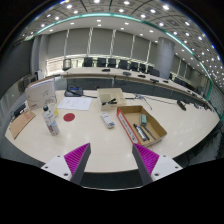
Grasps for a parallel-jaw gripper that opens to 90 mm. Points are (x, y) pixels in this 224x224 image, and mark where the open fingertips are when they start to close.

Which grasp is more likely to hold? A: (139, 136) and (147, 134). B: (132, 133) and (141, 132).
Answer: A

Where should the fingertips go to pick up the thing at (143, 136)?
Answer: [[136, 133], [145, 131]]

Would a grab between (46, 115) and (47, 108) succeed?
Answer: Yes

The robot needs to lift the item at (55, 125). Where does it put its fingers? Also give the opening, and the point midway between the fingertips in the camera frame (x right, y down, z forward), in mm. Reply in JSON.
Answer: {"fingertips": [[41, 115], [52, 108]], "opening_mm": 82, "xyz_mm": [-339, 2, 358]}

